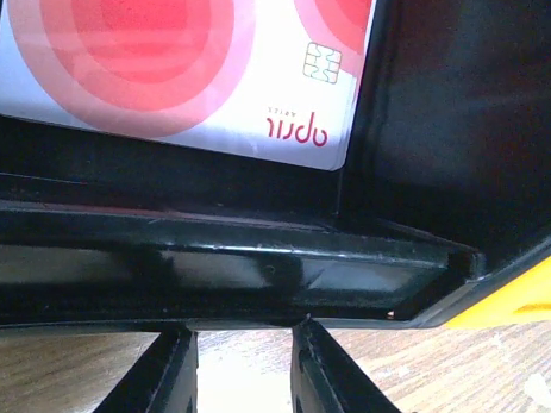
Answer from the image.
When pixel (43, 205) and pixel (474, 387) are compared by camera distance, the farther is pixel (474, 387).
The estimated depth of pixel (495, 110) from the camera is 9.3 cm.
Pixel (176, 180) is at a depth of 10.8 cm.
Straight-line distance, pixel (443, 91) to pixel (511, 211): 3.1 cm.
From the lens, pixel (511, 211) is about 8.9 cm away.
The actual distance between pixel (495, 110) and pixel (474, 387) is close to 12.4 cm.
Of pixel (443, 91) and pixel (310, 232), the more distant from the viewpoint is pixel (443, 91).
